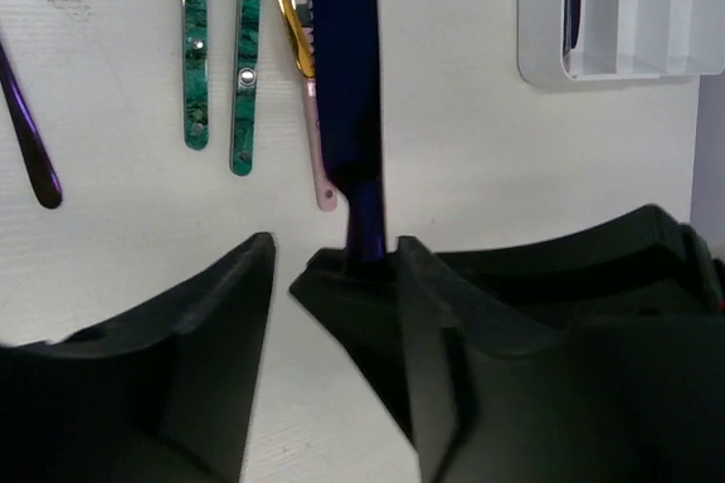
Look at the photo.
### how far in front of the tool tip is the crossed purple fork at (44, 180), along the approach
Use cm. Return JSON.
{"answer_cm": 7.3}

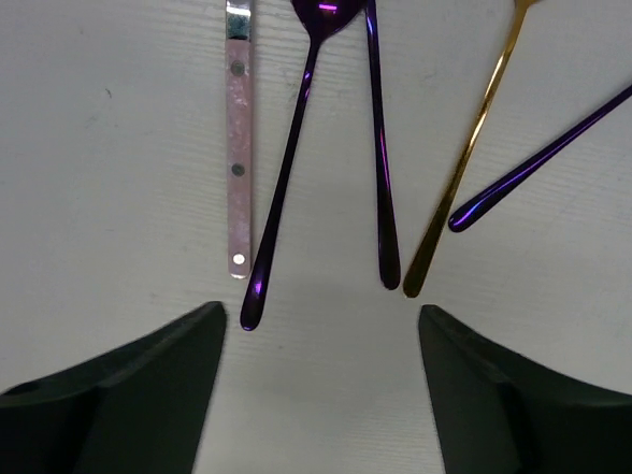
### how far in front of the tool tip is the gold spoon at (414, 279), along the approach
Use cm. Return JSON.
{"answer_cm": 6.0}

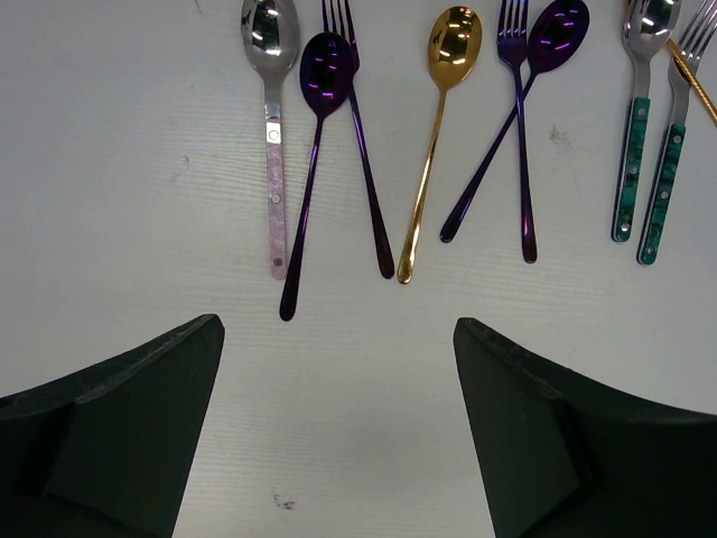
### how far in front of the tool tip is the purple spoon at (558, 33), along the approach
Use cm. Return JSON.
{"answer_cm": 26.4}

